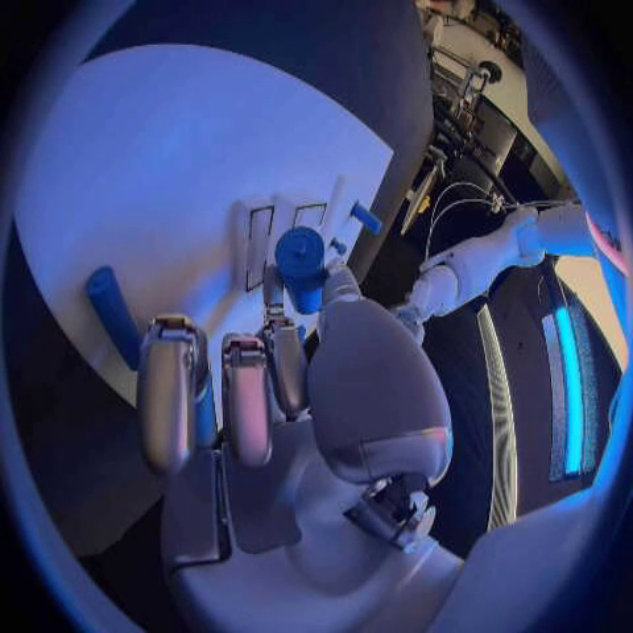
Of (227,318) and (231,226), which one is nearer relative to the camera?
(231,226)

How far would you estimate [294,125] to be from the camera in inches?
3.64

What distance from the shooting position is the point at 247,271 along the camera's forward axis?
12.1 centimetres

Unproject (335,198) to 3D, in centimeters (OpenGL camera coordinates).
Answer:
(2.5, 10.5, -18.2)

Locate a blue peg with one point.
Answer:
[112, 313]

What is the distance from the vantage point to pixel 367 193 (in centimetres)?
24.6

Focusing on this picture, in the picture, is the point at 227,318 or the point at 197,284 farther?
the point at 227,318

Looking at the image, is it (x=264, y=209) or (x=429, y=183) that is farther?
(x=429, y=183)

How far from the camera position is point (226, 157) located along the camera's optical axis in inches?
2.90

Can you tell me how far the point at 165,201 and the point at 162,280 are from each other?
3.7 cm

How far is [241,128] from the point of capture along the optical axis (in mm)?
70

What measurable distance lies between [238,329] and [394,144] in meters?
0.329

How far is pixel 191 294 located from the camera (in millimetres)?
103

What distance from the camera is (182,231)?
77mm

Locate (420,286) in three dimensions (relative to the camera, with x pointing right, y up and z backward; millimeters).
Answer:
(231, 50, -342)

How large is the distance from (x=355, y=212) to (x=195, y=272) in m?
0.199

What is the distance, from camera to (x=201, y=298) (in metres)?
0.112

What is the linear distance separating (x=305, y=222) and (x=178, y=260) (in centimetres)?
9.5
